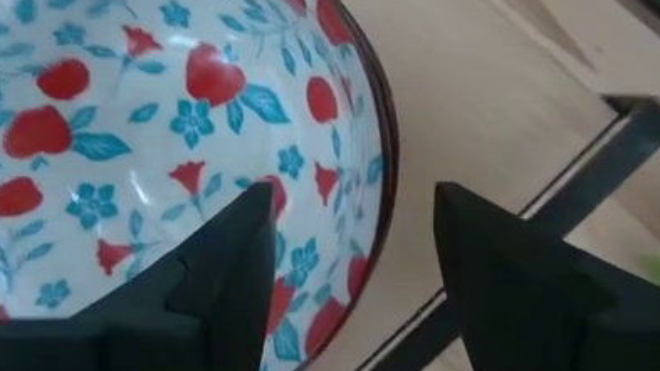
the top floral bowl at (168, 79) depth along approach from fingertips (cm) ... 6.2
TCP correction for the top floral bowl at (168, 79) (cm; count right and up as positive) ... [-5.1, +0.6]
